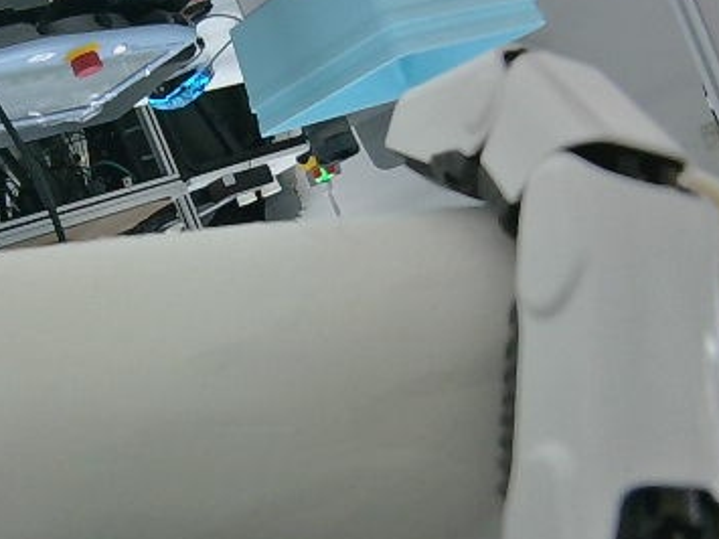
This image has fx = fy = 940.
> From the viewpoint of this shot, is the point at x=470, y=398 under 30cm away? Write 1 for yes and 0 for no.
1
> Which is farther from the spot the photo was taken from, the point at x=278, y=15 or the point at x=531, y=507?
the point at x=278, y=15
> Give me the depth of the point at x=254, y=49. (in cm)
107.5cm
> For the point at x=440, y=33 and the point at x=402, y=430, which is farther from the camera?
the point at x=440, y=33
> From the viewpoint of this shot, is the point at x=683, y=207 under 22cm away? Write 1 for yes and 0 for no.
1
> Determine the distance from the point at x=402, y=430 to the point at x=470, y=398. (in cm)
0.9cm
